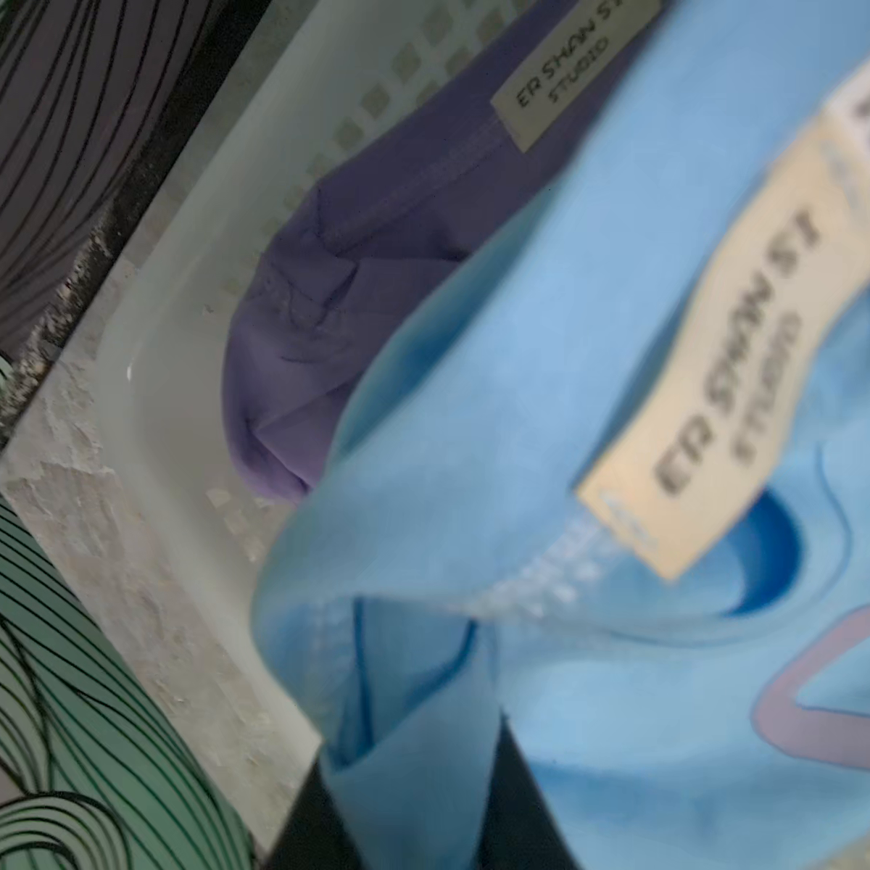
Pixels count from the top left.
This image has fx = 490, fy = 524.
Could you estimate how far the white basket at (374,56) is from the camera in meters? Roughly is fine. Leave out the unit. 0.12
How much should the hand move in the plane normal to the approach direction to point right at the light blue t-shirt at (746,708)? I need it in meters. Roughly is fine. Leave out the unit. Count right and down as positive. [+0.08, +0.02]
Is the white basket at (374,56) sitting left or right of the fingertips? left
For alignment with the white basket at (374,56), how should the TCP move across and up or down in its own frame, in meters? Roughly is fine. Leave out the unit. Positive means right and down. [-0.01, -0.11]
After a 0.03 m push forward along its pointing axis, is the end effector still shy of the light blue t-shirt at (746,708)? no
